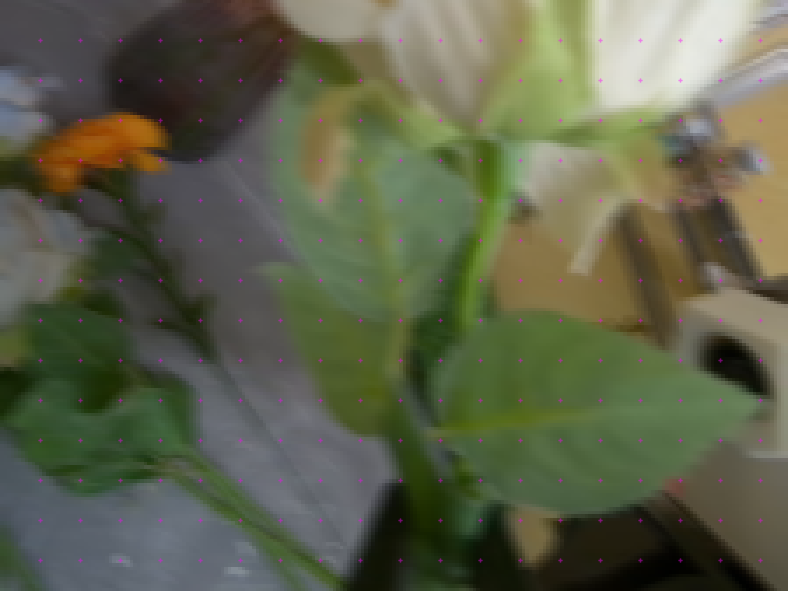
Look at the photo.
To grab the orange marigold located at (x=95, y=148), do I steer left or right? left
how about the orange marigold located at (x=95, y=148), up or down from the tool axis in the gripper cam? up
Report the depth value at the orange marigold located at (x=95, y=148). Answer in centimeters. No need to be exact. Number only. 29
